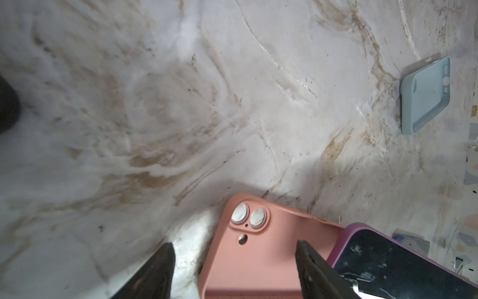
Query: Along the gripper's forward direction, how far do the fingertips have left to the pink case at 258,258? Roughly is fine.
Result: around 1 in
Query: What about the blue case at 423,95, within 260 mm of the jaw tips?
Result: nope
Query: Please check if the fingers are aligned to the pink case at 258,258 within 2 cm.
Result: nope
